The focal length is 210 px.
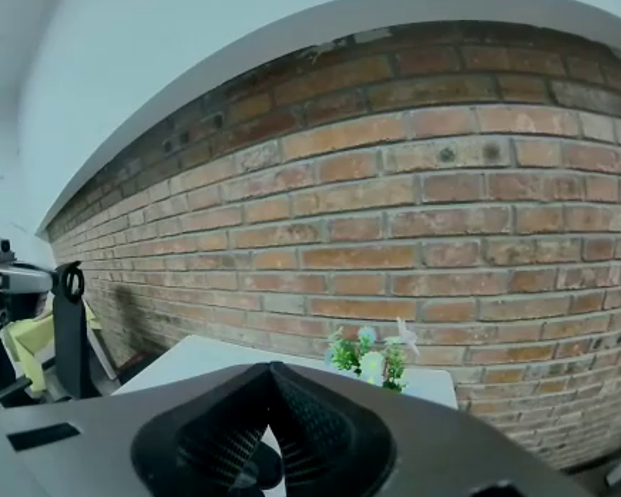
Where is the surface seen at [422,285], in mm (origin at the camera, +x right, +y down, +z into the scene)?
(224, 71, 415)

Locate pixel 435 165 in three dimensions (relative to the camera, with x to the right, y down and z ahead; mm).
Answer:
(223, -145, 357)

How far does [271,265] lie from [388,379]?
1.109 ft

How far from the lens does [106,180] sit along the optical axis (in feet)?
2.085

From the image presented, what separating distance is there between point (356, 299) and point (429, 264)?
0.164 m

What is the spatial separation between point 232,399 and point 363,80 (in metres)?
0.480

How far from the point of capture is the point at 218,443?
0.177 ft

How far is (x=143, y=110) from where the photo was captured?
13.81 inches

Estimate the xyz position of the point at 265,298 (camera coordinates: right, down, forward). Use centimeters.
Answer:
(-11.3, 12.8, 53.3)

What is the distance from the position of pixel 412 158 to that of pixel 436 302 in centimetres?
28.0

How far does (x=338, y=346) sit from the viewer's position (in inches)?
14.76

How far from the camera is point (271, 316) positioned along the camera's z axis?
54.4cm

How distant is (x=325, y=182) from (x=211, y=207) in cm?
30.0

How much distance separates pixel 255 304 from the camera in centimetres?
54.8

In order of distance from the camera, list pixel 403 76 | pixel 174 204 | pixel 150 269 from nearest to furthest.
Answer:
1. pixel 403 76
2. pixel 174 204
3. pixel 150 269

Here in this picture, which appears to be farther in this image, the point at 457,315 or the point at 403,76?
the point at 457,315

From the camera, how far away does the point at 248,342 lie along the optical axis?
594 millimetres

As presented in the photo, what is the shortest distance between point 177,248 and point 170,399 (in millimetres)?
650

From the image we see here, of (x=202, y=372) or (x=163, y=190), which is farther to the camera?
(x=163, y=190)

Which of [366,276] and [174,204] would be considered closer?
[366,276]

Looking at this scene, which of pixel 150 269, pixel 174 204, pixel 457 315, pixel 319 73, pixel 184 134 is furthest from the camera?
pixel 150 269

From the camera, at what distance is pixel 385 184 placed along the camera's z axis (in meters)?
0.391

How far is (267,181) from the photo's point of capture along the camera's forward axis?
453 millimetres
